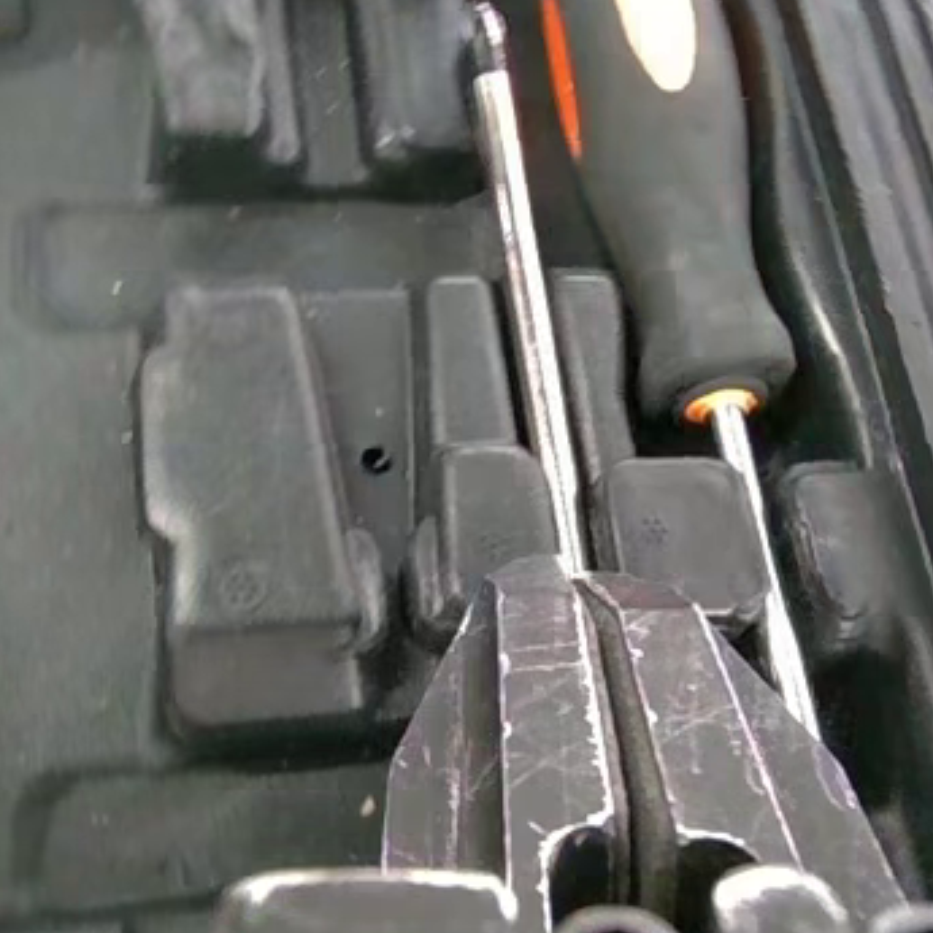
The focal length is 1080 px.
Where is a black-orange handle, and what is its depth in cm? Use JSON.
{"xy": [658, 171], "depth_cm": 13.4}
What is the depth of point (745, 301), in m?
0.130
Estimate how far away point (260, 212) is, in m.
0.143
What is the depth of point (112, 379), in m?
0.133
